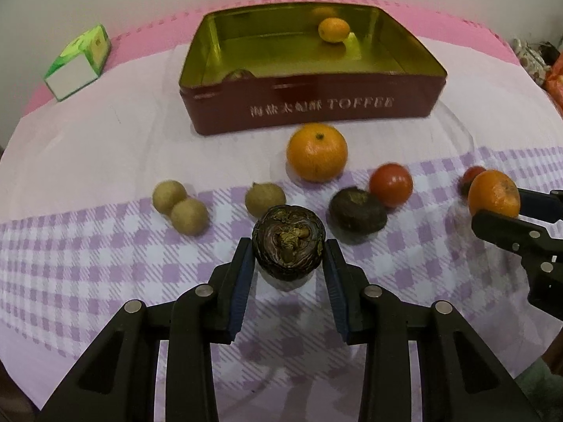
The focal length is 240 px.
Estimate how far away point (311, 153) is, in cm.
15.0
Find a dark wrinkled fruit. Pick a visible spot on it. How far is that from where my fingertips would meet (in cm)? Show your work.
Where the fingertips would meet: at (287, 244), depth: about 13.1 cm
Dark wrinkled fruit: at (289, 236), depth: about 11.1 cm
Forward = object depth - fingertip depth = 11.1 - 13.1 = -2.0 cm
Right of the fingertips: about 0.1 cm
Down from the fingertips: about -0.9 cm
Straight-line distance = sqrt(forward^2 + right^2 + down^2) = sqrt((-2.0)^2 + 0.1^2 + (-0.9)^2) = 2.2 cm
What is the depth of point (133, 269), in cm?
13.8
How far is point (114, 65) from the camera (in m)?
0.28
